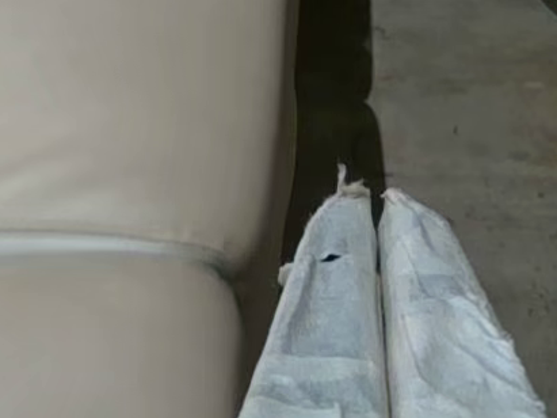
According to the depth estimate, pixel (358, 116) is 1295mm from the camera.
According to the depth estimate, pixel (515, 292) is 1017mm from the camera.
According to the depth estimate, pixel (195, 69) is 583mm from the camera.
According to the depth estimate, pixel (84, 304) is 429mm from the camera.
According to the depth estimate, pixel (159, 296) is 435mm from the camera.
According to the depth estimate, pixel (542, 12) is 1478mm from the camera.
